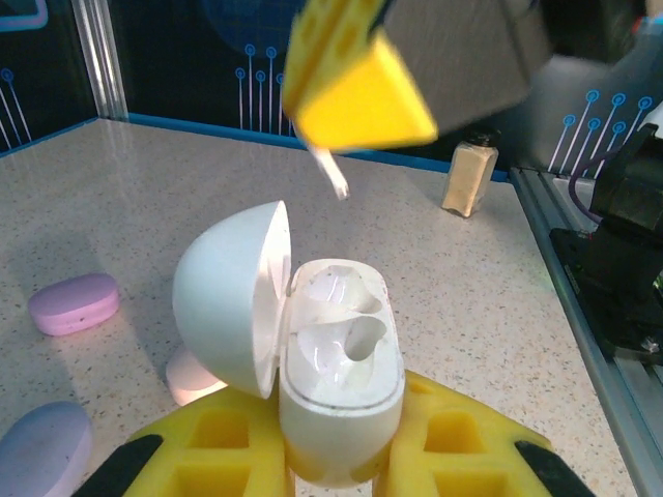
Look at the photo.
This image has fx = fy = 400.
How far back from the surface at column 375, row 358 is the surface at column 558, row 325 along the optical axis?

The gap is 289 mm.

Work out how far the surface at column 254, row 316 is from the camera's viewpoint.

Roughly 55 mm.

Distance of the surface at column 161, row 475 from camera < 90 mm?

Yes

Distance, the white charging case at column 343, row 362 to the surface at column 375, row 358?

They're about 5 mm apart.

